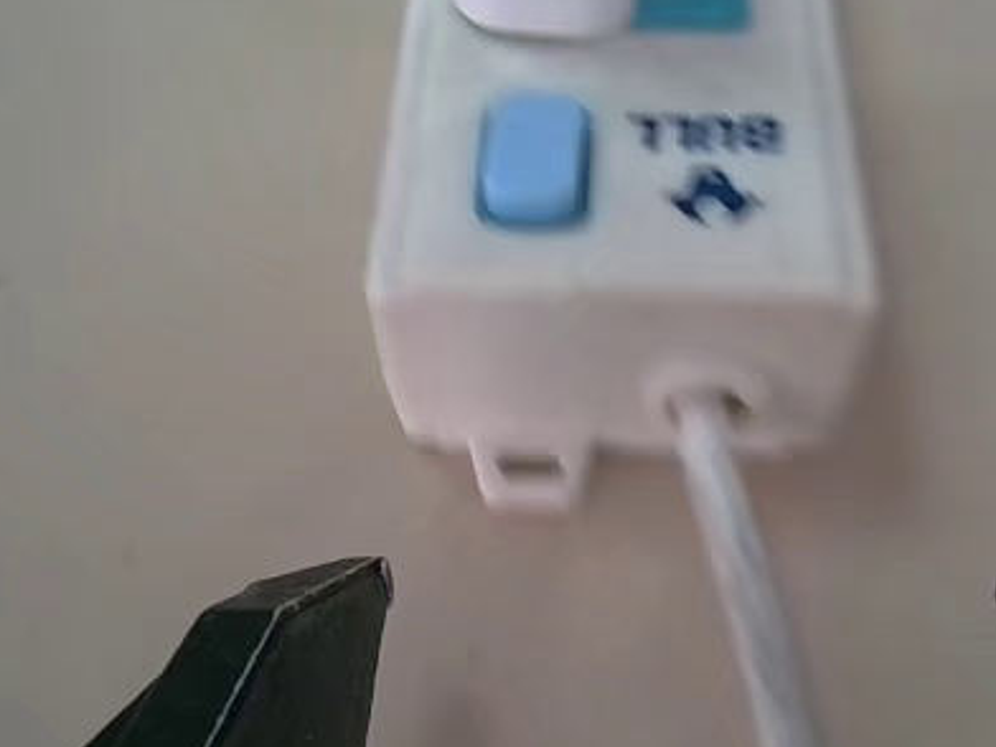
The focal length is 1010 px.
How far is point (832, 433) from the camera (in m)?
0.135
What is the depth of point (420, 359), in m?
0.124
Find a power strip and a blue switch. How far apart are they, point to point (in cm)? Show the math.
Power strip: at (694, 255), depth ≈ 11.8 cm
Blue switch: at (537, 133), depth ≈ 12.2 cm
Gap in the image plane ≈ 2.5 cm
Depth gap = 12.2 - 11.8 = 0.4 cm
Distance = √(gap in the image plane² + depth gap²) = √(2.5² + 0.4²) = 2.5 cm
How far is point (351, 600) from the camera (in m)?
0.095
